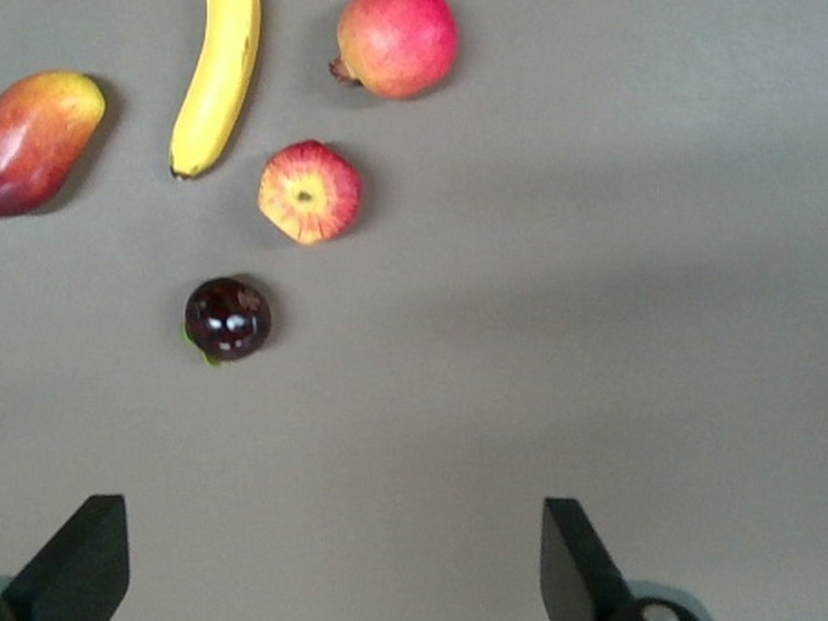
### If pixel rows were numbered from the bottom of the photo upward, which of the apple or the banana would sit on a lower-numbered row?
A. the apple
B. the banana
A. the apple

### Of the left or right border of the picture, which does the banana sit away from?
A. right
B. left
A. right

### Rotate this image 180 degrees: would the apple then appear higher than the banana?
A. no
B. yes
B. yes

